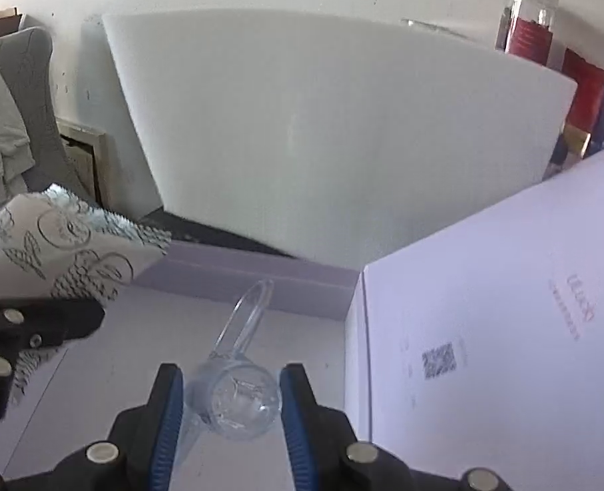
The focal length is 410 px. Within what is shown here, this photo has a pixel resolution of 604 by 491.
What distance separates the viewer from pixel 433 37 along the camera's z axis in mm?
223

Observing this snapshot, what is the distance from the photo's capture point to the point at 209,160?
34.9 centimetres

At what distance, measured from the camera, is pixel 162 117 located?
12.70 inches

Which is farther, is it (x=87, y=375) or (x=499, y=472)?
(x=87, y=375)

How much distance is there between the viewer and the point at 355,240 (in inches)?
14.03

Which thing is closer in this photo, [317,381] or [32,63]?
[317,381]

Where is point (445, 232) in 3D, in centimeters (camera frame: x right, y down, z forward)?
(10.7, -1.0, 29.1)

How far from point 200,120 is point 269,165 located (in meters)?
0.068

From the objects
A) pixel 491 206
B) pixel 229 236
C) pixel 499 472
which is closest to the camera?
pixel 499 472

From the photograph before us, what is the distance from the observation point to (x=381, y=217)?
32.9 centimetres

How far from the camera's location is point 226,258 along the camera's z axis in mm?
317

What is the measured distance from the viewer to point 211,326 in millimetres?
320

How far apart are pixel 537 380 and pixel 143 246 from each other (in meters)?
0.191

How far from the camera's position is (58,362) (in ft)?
0.850

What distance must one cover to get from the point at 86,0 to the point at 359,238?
779 millimetres

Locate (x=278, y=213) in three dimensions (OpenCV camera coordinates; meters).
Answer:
(-0.022, -0.029, 0.371)

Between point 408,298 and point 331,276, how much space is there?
7.4 centimetres

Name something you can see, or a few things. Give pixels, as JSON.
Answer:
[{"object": "clear plastic scoop", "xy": [236, 392]}]
